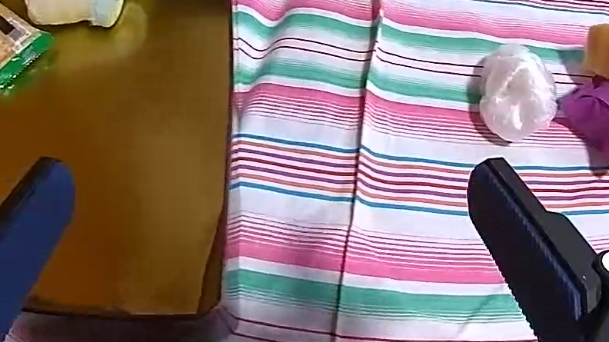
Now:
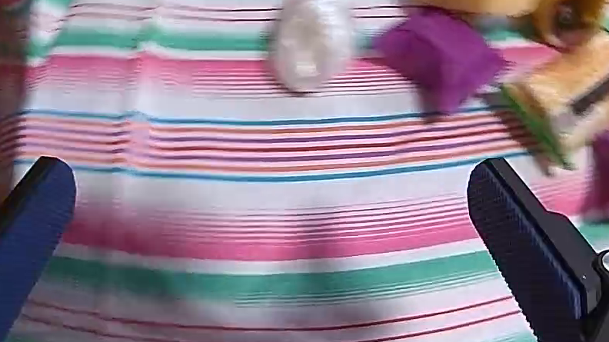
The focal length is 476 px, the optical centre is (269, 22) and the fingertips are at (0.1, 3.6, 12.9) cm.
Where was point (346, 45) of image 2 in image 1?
[550, 106]
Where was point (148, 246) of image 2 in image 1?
[378, 270]
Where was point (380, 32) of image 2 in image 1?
[563, 96]
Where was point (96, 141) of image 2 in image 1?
[321, 170]
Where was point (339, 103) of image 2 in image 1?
[531, 154]
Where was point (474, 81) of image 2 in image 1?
out of view
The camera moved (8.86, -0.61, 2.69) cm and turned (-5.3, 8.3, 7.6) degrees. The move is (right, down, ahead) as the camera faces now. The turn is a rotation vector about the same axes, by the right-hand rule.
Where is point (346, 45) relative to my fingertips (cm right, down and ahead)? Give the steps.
Match in image 1: (550, 106)
Lens distortion: too large to triangulate
Depth by eye ≈ 23.1 cm
Right of the camera = (x - centre x) * depth / focal length = (346 - 269) * 23.1 / 476 = 3.7 cm
Down from the camera = (y - centre y) * depth / focal length = (45 - 22) * 23.1 / 476 = 1.1 cm
Offset = (right, down, depth) - fingertips = (3.7, 1.1, 23.1) - (0.1, 3.6, 12.9) = (3.6, -2.5, 10.2) cm
Between the fingers? no
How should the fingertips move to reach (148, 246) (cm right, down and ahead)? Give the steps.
Match in image 1: (378, 270)
Lens distortion: too large to triangulate
Depth by eye ≈ 18.9 cm
Right of the camera ≈ -5.4 cm
Down from the camera ≈ 9.9 cm
Offset = (right, down, depth) - fingertips = (-5.4, 9.9, 18.9) - (0.1, 3.6, 12.9) = (-5.5, 6.3, 6.0) cm
Between the fingers? no
